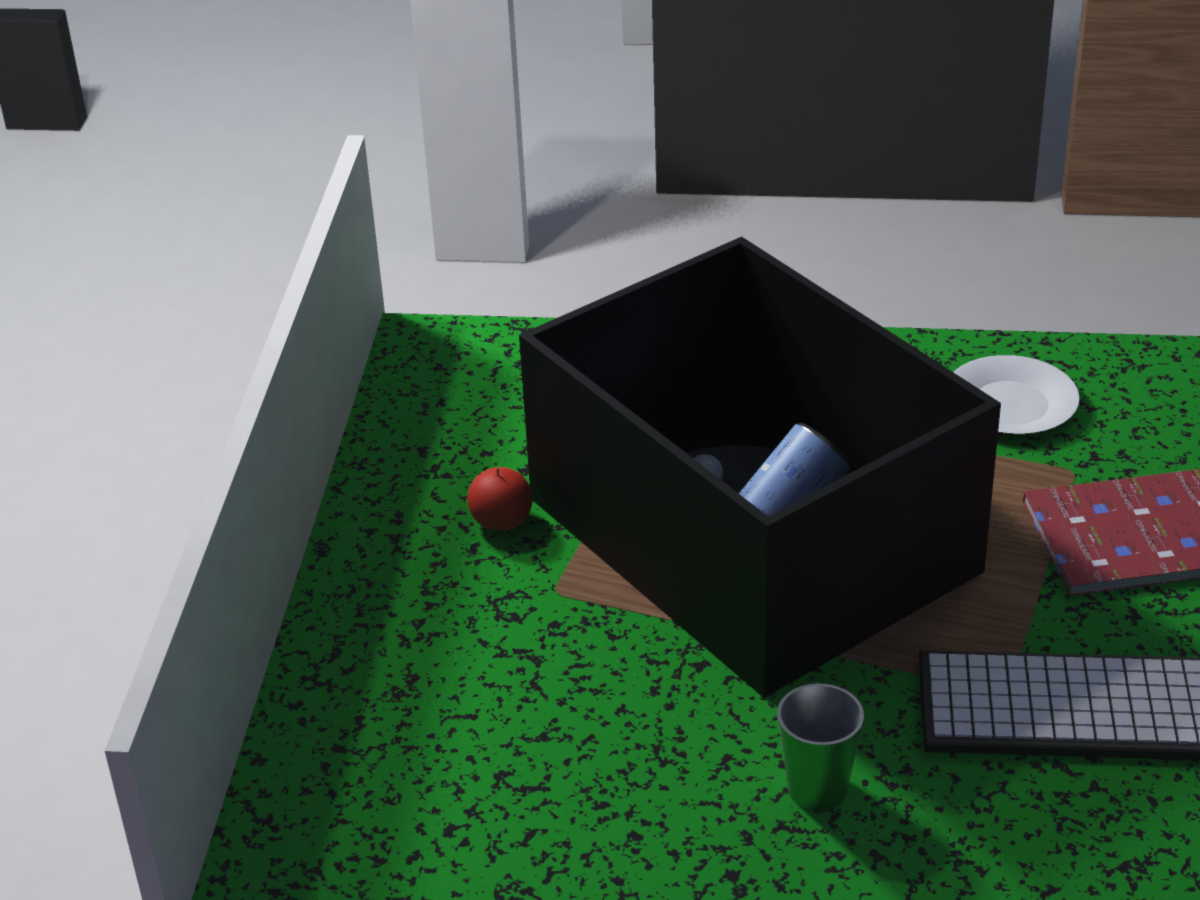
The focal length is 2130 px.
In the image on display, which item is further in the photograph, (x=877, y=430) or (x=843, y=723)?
(x=877, y=430)

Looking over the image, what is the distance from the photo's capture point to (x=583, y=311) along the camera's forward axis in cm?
224.5

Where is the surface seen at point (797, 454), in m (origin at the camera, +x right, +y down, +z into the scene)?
(0.206, 0.005, 2.219)

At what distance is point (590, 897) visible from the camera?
190.0cm

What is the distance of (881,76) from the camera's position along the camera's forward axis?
4044mm

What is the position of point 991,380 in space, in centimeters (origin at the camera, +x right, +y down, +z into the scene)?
(45.7, -8.1, 248.6)

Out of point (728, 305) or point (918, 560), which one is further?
point (728, 305)

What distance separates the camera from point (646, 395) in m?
2.368

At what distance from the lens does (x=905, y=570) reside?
6.999 feet

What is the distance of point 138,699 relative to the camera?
177.2 centimetres

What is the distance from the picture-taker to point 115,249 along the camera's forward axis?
163.94 inches

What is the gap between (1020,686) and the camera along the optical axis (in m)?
2.066

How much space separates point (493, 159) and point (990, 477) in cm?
196.9

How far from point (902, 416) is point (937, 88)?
6.459ft

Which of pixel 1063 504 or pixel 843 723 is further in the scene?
pixel 1063 504

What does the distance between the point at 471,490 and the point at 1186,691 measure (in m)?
0.765

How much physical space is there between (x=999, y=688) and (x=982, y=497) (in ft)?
0.668
